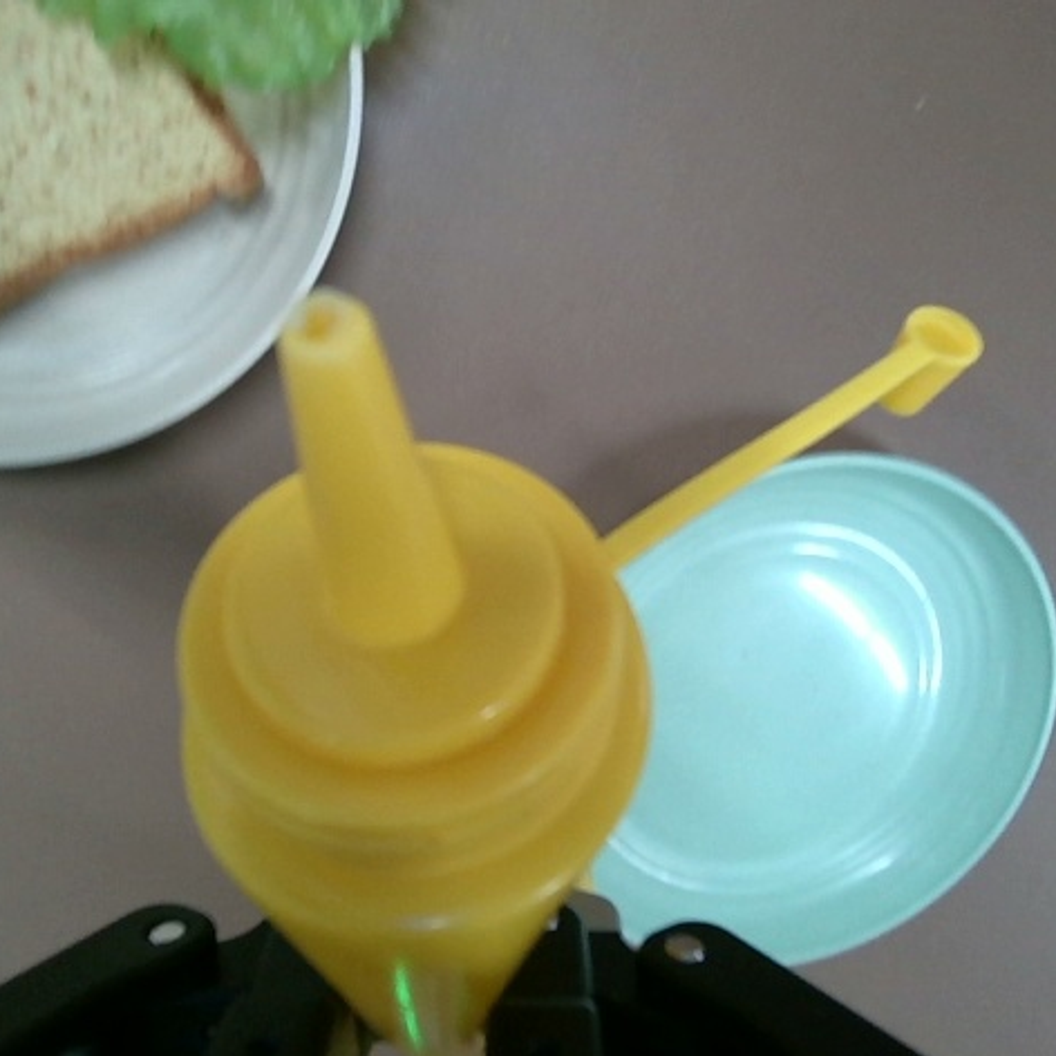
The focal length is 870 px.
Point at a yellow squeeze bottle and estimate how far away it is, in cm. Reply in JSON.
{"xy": [415, 681], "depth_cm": 8.2}
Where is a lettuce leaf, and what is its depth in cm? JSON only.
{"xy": [231, 43], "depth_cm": 20.6}
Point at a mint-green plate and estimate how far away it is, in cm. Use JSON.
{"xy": [851, 620], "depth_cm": 32.1}
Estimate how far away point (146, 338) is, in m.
0.25
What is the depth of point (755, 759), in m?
0.33
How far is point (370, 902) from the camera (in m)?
0.09
